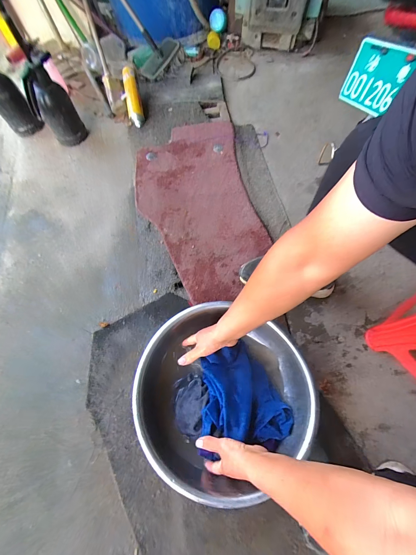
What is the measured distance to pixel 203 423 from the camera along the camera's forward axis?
0.552m

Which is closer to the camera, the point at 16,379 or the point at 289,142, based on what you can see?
the point at 16,379

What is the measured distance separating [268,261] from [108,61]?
1.396 metres

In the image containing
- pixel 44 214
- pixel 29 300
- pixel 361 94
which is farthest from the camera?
pixel 44 214

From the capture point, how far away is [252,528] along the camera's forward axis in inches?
21.71

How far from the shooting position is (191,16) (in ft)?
3.881

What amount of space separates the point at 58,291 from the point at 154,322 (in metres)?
0.336

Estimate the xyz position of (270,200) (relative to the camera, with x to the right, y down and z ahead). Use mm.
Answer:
(234, -290, 916)

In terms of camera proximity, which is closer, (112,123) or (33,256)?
(33,256)

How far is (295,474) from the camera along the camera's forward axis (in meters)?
0.354

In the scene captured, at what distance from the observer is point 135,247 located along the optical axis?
85.4 centimetres

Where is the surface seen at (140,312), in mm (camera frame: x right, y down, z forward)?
(-212, 110, 760)

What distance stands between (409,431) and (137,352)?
749 millimetres

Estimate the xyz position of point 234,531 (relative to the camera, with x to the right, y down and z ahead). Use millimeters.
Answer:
(60, 578, 553)

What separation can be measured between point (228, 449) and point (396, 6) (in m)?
0.894

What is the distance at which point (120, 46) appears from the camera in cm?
124.6

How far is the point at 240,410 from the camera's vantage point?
0.558 metres

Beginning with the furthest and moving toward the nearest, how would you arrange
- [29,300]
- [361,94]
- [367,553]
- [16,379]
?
[29,300] → [16,379] → [361,94] → [367,553]

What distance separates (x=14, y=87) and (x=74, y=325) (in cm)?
97.4

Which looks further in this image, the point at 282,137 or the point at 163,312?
the point at 282,137

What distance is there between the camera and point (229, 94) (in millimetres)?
1130

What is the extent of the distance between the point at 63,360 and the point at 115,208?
54.7 centimetres

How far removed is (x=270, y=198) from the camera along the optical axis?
91.9 centimetres
